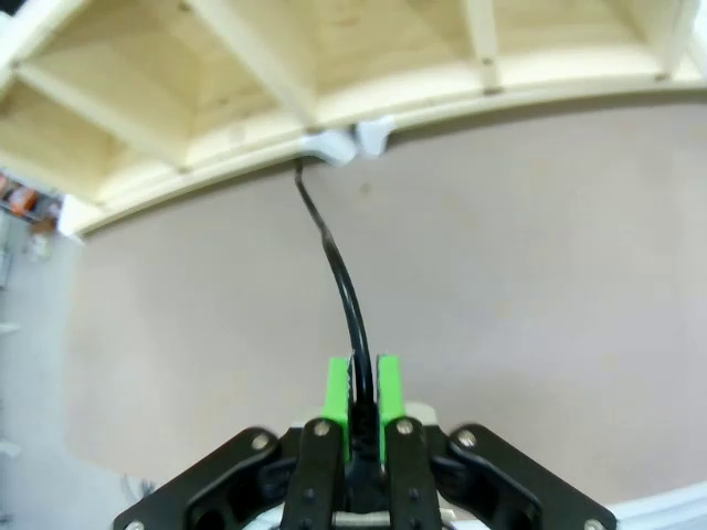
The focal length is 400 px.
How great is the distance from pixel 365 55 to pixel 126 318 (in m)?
0.50

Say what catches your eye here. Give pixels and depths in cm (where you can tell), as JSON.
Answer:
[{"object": "wooden shelf", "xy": [134, 66], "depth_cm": 37.7}, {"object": "cable", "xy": [337, 277]}]

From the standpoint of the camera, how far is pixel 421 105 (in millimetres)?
373

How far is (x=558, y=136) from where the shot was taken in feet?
1.23

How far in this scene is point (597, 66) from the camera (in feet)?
1.00

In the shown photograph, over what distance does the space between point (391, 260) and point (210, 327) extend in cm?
24.2

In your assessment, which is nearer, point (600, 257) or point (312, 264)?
point (600, 257)

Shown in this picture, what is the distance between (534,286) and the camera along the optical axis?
35.4 cm

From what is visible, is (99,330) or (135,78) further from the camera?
(99,330)

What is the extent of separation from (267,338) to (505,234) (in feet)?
0.92

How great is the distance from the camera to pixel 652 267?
0.31 meters

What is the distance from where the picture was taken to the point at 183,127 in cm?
46.5

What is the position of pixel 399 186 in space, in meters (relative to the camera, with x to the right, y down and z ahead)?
(0.049, -0.095, 0.428)

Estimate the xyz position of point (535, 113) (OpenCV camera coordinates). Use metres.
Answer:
(0.201, -0.178, 0.389)

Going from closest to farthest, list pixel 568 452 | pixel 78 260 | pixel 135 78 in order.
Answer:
pixel 568 452 → pixel 135 78 → pixel 78 260

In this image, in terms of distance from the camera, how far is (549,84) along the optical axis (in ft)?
1.08

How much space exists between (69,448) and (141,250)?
40.1 centimetres

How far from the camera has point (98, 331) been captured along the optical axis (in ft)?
1.86
